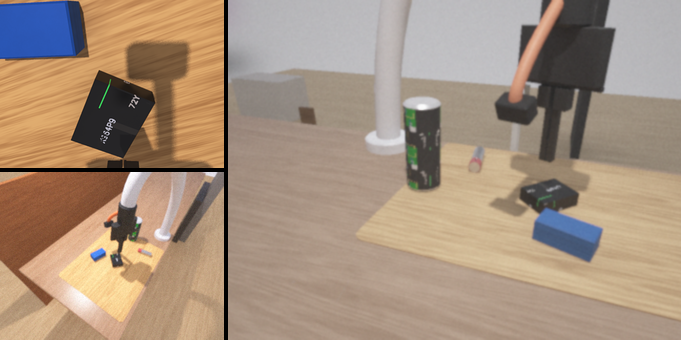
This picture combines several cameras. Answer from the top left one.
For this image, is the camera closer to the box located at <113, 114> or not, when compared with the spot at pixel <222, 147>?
Yep
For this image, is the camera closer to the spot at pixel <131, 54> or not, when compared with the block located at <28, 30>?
Nope
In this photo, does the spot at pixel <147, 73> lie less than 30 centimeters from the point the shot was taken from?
Yep
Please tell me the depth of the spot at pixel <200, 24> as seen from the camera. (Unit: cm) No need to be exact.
13 centimeters
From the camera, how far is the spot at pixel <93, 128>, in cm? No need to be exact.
15 centimeters
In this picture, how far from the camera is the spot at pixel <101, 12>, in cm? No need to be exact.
14 centimeters
